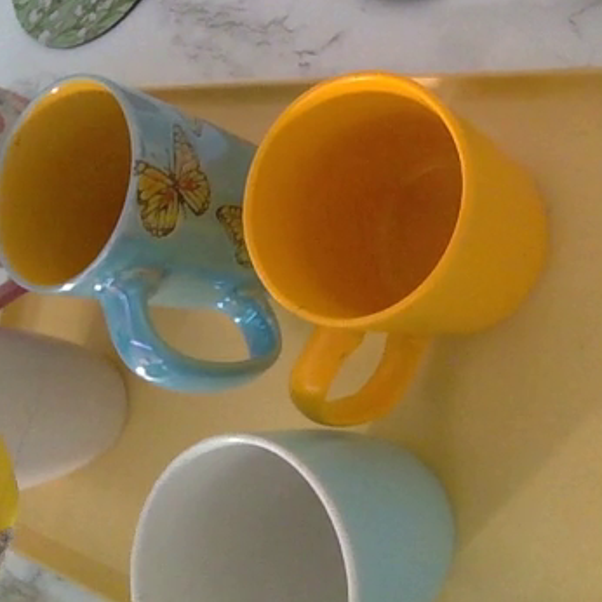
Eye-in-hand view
Listing them right to left as the camera sees them, which should I name first, the yellow cup at pixel (383, 202) or the light-blue cup at pixel (287, 533)? the yellow cup
If this photo is mirrored horizontally, which side of the light-blue cup at pixel (287, 533) will the yellow cup at pixel (383, 202) be on, right or left? left
